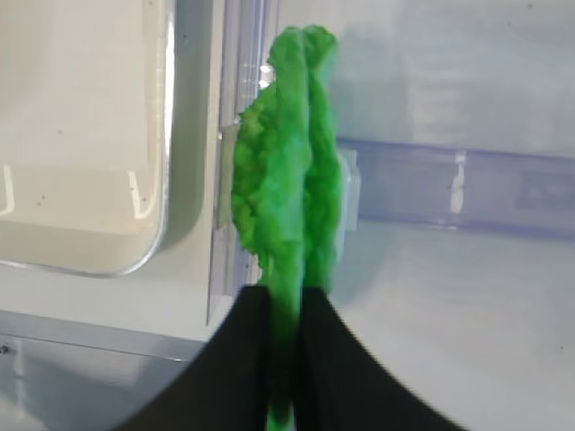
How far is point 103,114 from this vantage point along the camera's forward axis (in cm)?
23.1

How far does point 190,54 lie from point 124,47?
28 millimetres

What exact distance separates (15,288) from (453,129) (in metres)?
0.215

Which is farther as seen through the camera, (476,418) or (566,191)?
(476,418)

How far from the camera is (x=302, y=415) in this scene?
0.329ft

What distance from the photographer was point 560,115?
0.691 feet

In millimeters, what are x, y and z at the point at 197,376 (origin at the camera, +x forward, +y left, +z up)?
(81, 14, -24)

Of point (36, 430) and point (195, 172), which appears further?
point (36, 430)

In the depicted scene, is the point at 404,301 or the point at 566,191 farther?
the point at 404,301

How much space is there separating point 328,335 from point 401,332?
0.518 feet

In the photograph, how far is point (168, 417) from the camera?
0.226ft

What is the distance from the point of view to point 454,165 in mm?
220

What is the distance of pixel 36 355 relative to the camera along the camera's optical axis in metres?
0.557

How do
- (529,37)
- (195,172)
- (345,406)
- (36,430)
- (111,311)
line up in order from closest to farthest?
(345,406)
(529,37)
(195,172)
(111,311)
(36,430)

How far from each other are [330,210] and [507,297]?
141 mm

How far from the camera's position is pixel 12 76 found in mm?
231

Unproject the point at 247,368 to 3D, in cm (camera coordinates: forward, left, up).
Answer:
(8.4, 0.6, -2.4)

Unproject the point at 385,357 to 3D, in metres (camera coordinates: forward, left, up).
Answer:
(0.247, -0.045, -0.065)

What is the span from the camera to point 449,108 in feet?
0.705

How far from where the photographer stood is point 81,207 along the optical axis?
242 millimetres

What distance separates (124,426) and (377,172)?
0.569 ft

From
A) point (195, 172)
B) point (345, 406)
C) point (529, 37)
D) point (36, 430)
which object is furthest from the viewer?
point (36, 430)

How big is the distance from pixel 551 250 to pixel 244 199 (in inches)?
6.37
